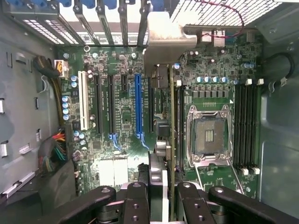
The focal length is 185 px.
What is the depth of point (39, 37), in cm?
22.5
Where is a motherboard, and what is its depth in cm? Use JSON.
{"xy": [121, 121], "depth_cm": 28.7}
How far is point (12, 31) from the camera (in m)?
0.176
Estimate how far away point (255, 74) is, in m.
0.302
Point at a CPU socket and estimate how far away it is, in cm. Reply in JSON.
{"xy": [209, 135], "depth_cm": 30.3}
